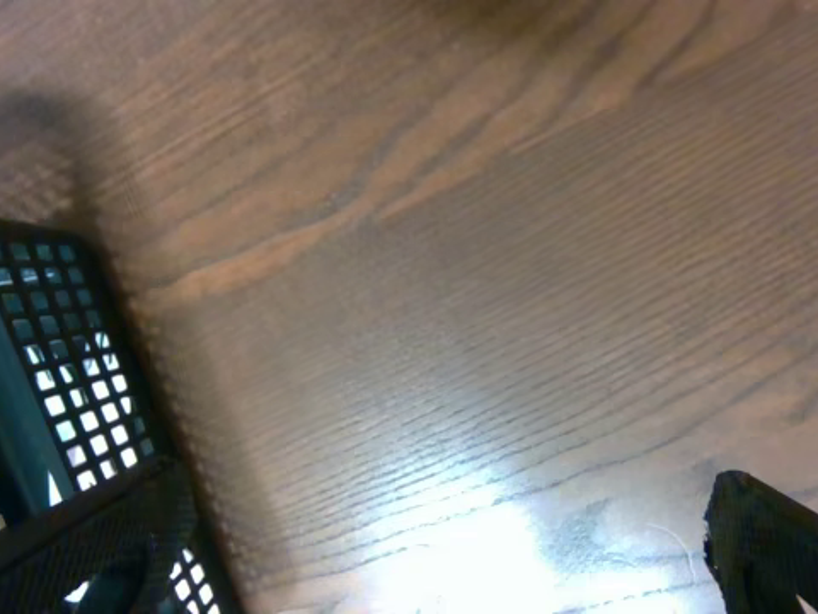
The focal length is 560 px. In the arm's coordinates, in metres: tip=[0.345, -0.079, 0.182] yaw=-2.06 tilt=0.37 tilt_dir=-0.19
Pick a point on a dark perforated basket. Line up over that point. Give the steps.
Dark perforated basket: at (31, 425)
Spot straight below the gripper: (490, 346)
Gap right in the image ≈ -0.188 m
Gap up in the image ≈ -0.025 m
Image right, in the arm's axes = (cos(yaw), sin(yaw)) = (cos(-2.06), sin(-2.06)) = (-0.470, -0.883)
Image up, in the arm's axes = (-sin(yaw), cos(yaw)) = (0.883, -0.470)
Move = gap right * image right + gap up * image up = -0.188 * (-0.470, -0.883) + (-0.025) * (0.883, -0.470) = (0.066, 0.178) m
Goal = tip + move = (0.345, -0.079) + (0.066, 0.178) = (0.411, 0.099) m
Length of the move = sqrt(0.066^2 + 0.178^2) = 0.190 m
Lined up before the move (within 0.02 m)? 0.190 >= 0.02, so no
